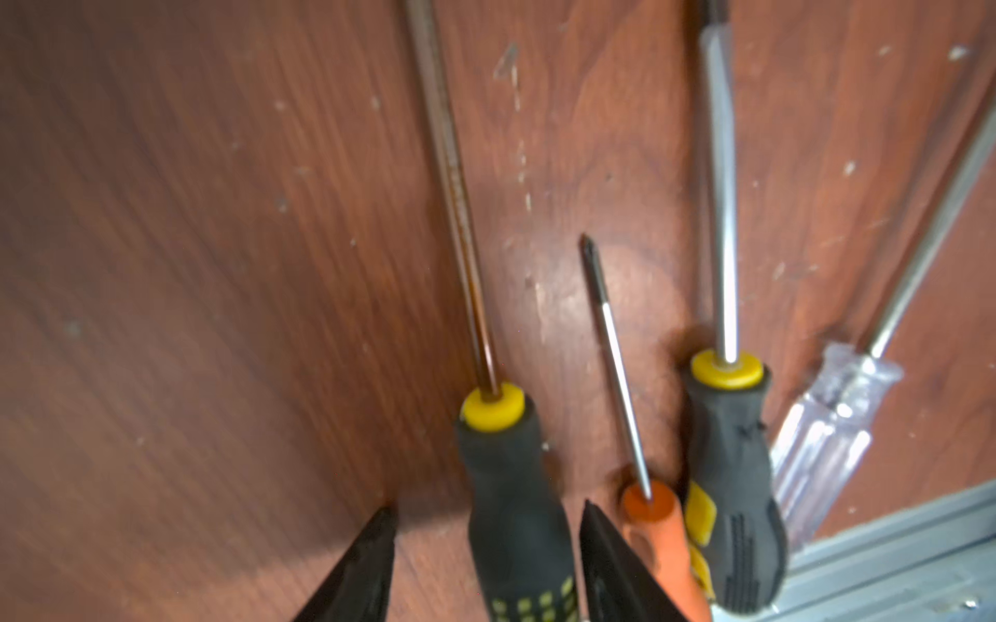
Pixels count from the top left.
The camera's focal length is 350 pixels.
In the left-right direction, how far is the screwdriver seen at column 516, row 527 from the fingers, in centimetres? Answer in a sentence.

Lining my fingers up with the screwdriver seen at column 516, row 527 takes a sideways move of 0.6 cm to the right.

